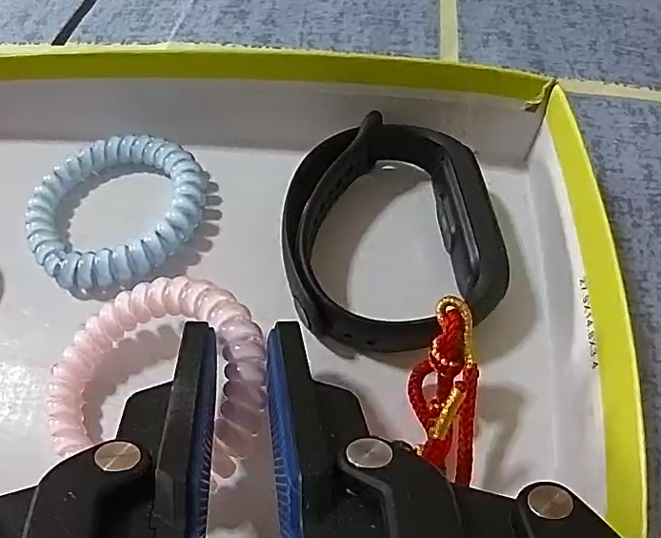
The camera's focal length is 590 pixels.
Operator: Which has the larger distance to the camera, point 18,239 or point 261,500?
Robot: point 18,239
Operator: Camera-to-point 48,286 range? [cm] Digits only.
Robot: 14.8
Operator: I need the actual distance from point 593,244 to point 52,458, not the on-screen one. [cm] Digits only.
Robot: 13.5
